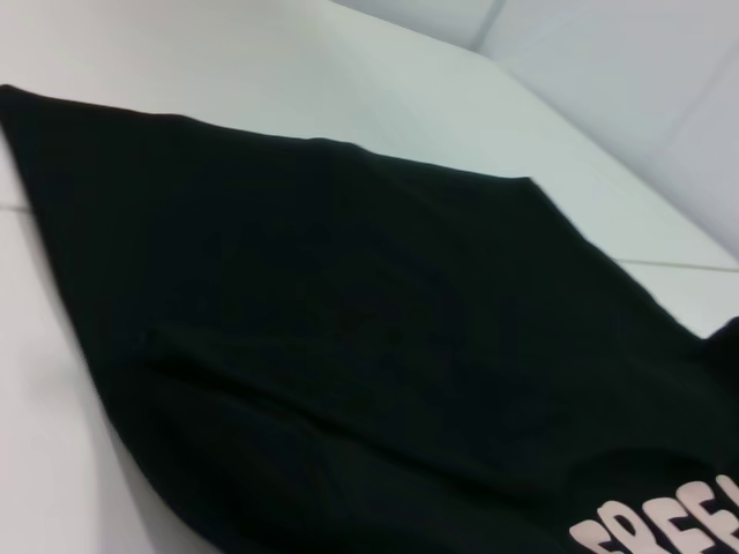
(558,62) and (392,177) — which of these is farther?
(558,62)

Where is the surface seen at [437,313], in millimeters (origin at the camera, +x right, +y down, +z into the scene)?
(45, 19, 422)

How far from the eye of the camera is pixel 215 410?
0.270 meters

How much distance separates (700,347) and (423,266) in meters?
0.251

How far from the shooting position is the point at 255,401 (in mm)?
293

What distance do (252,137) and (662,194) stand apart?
721 mm

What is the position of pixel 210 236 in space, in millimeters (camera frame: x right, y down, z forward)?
(-81, -24, 380)

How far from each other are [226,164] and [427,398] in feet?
0.671

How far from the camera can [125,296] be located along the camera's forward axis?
31.4 centimetres

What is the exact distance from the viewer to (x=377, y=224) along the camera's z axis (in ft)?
1.546

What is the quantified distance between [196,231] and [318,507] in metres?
0.178

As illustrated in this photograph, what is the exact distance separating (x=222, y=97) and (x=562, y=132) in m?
0.618

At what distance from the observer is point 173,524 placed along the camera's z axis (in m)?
0.246

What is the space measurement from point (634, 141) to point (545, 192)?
42.1 centimetres

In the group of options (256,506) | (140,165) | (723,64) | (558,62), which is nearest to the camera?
(256,506)

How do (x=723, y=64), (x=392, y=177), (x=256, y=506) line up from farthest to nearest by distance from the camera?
1. (x=723, y=64)
2. (x=392, y=177)
3. (x=256, y=506)

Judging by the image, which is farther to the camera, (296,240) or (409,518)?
(296,240)

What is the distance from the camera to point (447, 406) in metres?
0.355

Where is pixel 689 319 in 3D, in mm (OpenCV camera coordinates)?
(300, 35, 650)

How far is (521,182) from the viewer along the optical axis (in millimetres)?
695

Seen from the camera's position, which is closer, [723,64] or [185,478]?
[185,478]

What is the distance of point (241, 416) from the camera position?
0.892 ft

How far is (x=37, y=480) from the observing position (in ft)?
0.773
